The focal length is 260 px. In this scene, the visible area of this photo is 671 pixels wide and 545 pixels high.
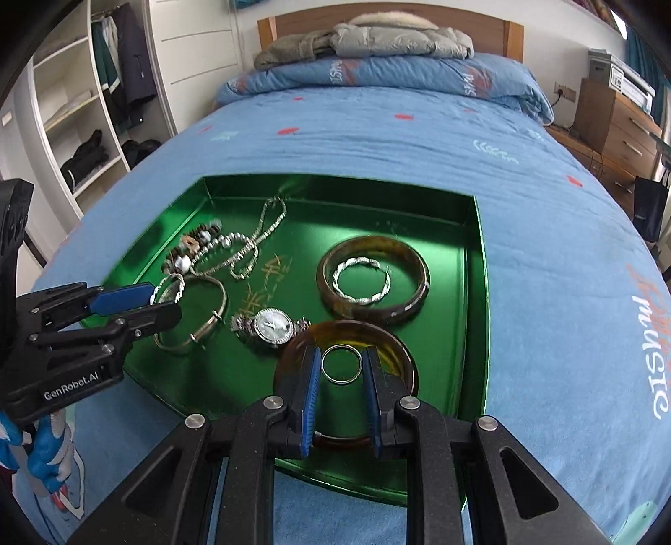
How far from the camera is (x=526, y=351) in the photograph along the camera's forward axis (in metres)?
0.137

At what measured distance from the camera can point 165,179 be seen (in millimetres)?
372

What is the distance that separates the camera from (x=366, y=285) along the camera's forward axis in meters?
0.180

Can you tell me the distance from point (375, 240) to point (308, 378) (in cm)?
12.8

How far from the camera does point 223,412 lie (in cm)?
12.8

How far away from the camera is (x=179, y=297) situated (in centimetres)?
18.3

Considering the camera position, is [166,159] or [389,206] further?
[166,159]

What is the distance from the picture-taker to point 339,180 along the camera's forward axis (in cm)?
22.1

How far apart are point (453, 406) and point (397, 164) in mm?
291

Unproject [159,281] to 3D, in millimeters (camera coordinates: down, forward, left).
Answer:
(-5, 200, 172)

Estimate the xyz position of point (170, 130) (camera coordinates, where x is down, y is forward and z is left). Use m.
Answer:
(-0.858, 0.998, 0.944)

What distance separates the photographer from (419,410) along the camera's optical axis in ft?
0.235

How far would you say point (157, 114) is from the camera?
913 mm

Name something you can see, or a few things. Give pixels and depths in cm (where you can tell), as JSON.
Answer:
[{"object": "watch", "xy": [270, 326], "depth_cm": 14.6}, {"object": "amber bangle", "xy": [402, 356]}, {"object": "small silver ring", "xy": [341, 364]}]

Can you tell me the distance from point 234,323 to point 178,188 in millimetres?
314

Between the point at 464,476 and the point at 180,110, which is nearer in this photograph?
the point at 464,476

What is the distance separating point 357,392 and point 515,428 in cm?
9.9

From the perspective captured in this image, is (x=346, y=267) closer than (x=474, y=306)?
No
